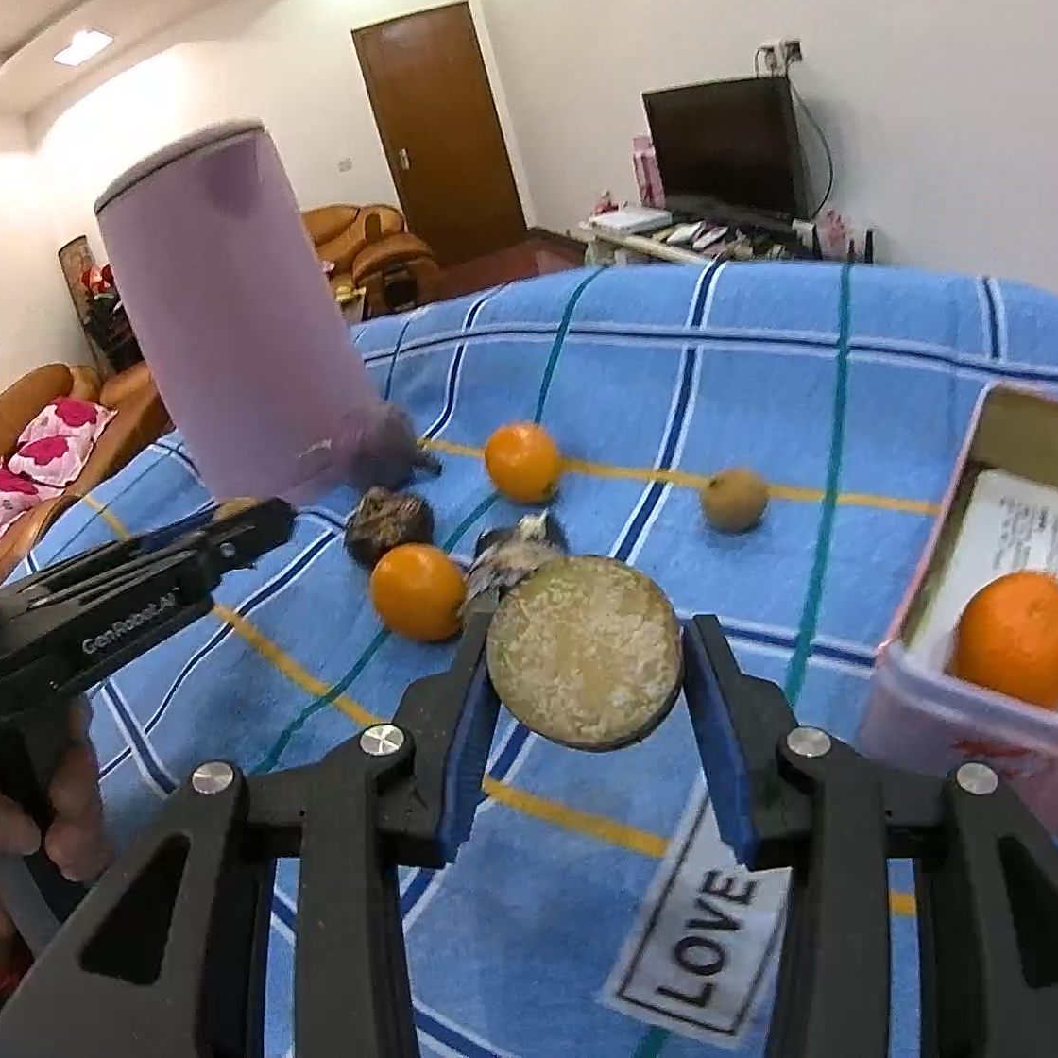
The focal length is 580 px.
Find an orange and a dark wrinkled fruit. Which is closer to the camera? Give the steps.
Orange: pixel (418, 590), depth ≈ 20.3 cm
Dark wrinkled fruit: pixel (391, 518), depth ≈ 24.6 cm
Depths: 20.3 < 24.6
Answer: orange
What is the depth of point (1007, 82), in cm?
77.6
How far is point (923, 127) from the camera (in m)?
1.061
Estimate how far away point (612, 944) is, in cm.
11.2
